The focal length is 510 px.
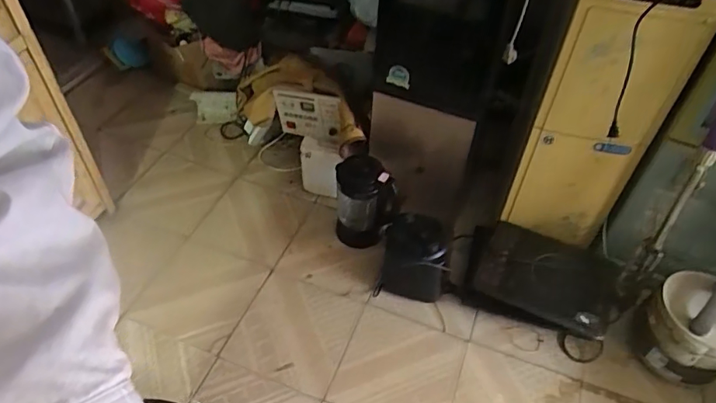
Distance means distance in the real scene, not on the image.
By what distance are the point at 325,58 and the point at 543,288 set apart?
2.687 feet

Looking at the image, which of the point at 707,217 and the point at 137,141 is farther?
the point at 137,141

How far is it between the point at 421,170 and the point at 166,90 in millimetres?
980

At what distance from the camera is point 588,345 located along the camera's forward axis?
1290 millimetres

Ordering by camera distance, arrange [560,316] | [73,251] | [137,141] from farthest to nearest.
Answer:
[137,141], [560,316], [73,251]

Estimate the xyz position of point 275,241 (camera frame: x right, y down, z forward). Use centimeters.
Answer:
(-23.2, 11.1, 142.9)

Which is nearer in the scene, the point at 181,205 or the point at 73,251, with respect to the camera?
the point at 73,251

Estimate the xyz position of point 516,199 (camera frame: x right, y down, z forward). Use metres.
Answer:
(0.415, -0.006, 1.333)

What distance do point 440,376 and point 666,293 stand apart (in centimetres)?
57.1

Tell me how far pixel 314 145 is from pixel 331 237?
271 mm

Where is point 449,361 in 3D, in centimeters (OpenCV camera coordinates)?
(22.4, 39.3, 124.9)

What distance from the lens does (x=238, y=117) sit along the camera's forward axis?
64.77 inches

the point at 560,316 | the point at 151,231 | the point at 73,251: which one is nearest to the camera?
the point at 73,251

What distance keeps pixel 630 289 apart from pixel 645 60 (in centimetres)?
61.8

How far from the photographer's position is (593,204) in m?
1.295

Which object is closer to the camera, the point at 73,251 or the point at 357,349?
the point at 73,251

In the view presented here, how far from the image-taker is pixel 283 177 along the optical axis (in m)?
1.562

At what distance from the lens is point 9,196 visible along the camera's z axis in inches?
11.47

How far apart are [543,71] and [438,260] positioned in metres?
0.531

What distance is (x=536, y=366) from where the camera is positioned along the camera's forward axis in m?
1.257

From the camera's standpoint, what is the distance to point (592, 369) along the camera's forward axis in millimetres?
1265

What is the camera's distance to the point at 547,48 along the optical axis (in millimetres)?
1213

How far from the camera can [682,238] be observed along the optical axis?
1.350 metres
